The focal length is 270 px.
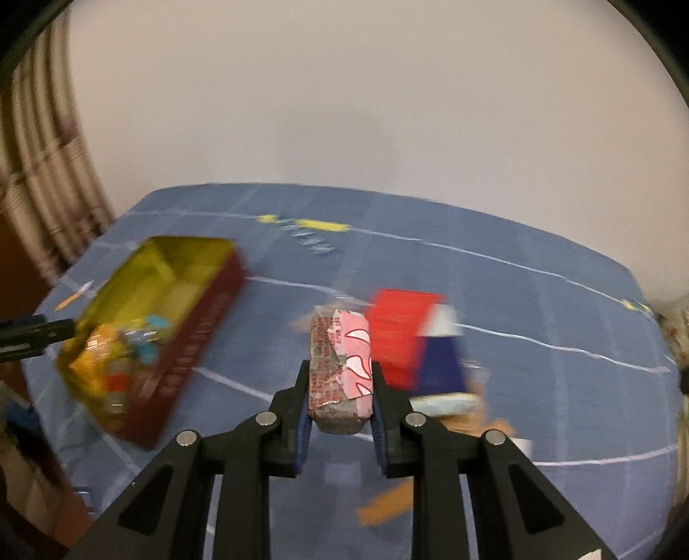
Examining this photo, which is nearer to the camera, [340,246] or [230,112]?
[340,246]

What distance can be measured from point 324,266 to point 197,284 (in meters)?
0.161

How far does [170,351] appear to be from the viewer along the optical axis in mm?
193

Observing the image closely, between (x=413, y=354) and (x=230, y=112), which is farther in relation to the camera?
(x=230, y=112)

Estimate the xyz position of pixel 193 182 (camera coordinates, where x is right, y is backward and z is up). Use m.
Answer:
(-0.366, -0.544, 0.288)

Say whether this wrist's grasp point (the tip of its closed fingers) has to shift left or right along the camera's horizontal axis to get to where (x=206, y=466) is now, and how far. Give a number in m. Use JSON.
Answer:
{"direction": "left", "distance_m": 0.041}

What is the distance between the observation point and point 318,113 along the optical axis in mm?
363

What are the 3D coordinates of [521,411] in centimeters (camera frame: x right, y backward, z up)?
(15.6, -17.4, -9.8)

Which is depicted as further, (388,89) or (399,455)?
(388,89)

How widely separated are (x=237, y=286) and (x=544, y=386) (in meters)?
0.342

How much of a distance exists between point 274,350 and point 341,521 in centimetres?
15.7

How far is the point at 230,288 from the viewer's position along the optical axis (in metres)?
0.276

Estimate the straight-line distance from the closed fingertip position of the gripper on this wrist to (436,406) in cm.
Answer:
7.4

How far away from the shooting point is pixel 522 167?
30.5 centimetres

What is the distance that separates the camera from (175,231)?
0.402 metres

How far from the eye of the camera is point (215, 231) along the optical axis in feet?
1.264

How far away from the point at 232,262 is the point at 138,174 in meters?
0.693

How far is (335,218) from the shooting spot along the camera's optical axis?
38.2 centimetres

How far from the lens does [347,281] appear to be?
29.0 cm

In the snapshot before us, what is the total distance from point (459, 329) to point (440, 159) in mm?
279

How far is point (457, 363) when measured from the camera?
18.2 cm

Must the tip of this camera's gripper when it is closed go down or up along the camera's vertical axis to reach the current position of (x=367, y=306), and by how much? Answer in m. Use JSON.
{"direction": "up", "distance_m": 0.028}

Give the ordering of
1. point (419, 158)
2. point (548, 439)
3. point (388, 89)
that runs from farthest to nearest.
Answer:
point (419, 158)
point (388, 89)
point (548, 439)

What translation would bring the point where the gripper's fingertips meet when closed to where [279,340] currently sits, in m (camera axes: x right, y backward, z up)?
(-0.058, -0.111, -0.004)

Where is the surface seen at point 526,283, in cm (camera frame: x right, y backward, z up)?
(23.4, -27.4, 1.7)

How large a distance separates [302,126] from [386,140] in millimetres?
147

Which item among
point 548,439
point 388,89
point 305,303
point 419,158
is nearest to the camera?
point 548,439
